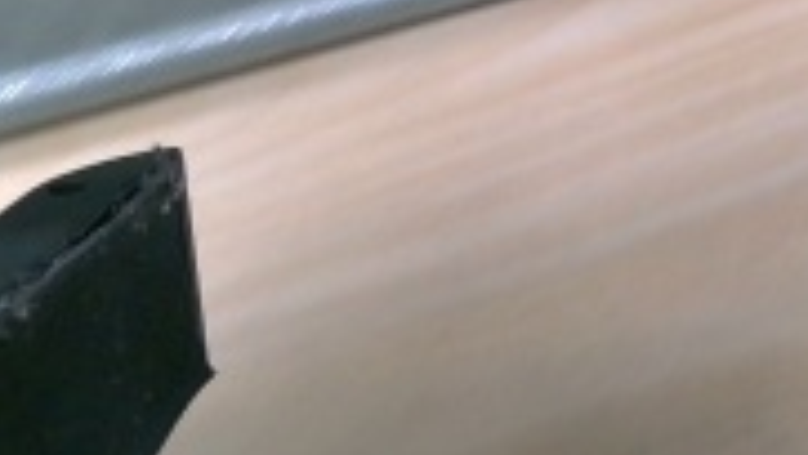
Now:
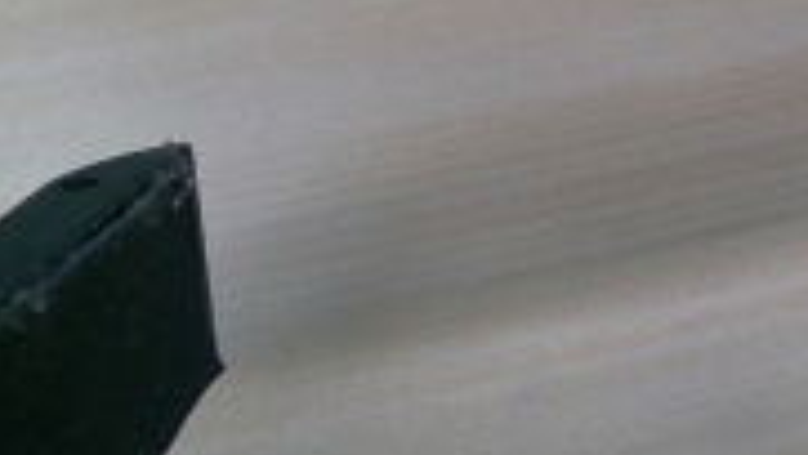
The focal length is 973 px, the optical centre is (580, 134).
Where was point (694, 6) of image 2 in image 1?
[456, 366]
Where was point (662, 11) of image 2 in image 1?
[421, 375]
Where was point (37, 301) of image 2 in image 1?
on the gripper
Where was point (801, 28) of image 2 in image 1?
[574, 381]
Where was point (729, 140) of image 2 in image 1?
out of view
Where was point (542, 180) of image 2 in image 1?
out of view
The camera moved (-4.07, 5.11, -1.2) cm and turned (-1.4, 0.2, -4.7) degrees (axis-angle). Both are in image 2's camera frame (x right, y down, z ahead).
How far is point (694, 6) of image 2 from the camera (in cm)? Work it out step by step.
Same point in image 1: (456, 366)
Lens distortion: small
Corrected for the turn = (456, 366) rotated by (1.4, -0.2, 4.7) degrees = (436, 330)
Disparity in y = 330 − 6 = 324 px
Pixels from centre = 330 − 134 = 196 px
Depth = (focal length × move down − pixels from centre × move ahead) / disparity = (973 × 5.11 − 196 × (-1.2)) / 324 = (4972.03 − (-235.2)) / 324 = 5207.23 / 324 = 16.1 cm
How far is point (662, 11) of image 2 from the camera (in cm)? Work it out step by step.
Same point in image 1: (421, 375)
Lens distortion: small
Corrected for the turn = (421, 375) rotated by (1.4, -0.2, 4.7) degrees = (400, 336)
Disparity in y = 336 − 11 = 325 px
Pixels from centre = 336 − 134 = 202 px
Depth = (focal length × move down − pixels from centre × move ahead) / disparity = (973 × 5.11 − 202 × (-1.2)) / 325 = (4972.03 − (-242.4)) / 325 = 5214.43 / 325 = 16.0 cm
